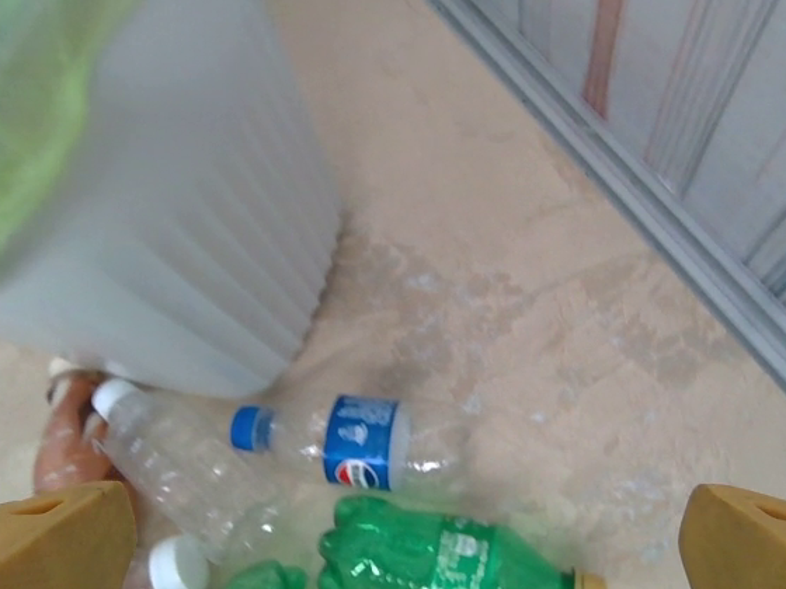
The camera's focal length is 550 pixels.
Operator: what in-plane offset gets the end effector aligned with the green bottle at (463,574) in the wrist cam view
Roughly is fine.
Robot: Right by 30 millimeters, down by 183 millimeters.
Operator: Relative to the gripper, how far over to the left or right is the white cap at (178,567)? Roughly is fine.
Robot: Left by 139 millimeters.
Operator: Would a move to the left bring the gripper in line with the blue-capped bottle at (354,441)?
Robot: Yes.
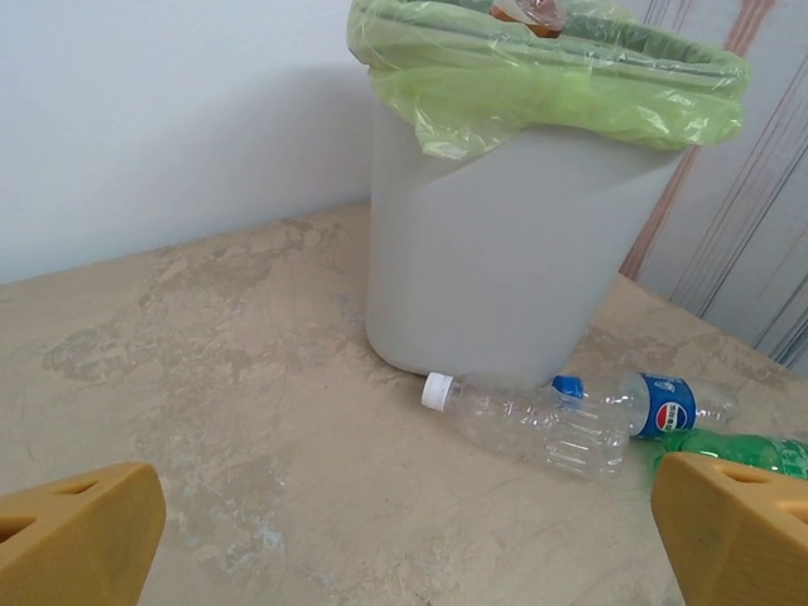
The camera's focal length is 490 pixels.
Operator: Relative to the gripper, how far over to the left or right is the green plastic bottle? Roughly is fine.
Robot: Right by 291 millimeters.
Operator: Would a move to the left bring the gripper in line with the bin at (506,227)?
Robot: No.
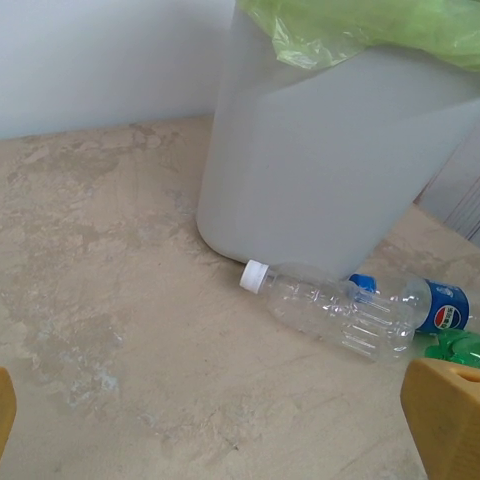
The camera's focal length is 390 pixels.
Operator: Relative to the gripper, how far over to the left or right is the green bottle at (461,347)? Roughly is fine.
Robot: Right by 238 millimeters.
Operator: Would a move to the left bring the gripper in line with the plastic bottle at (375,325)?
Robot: No.
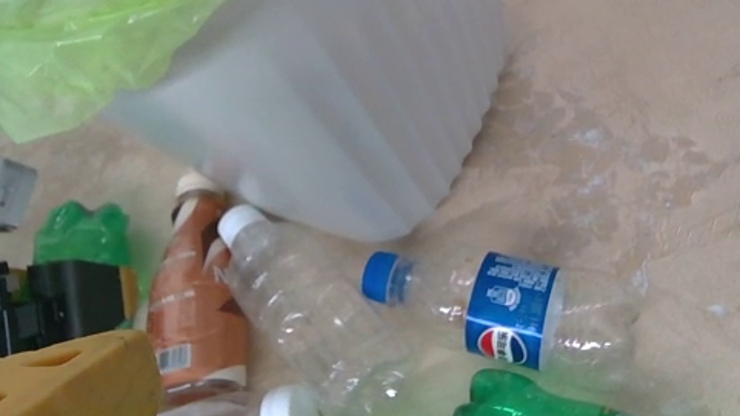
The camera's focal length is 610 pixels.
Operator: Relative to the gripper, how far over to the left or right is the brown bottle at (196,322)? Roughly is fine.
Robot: Left by 157 millimeters.
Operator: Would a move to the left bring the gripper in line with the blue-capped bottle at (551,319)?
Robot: No.
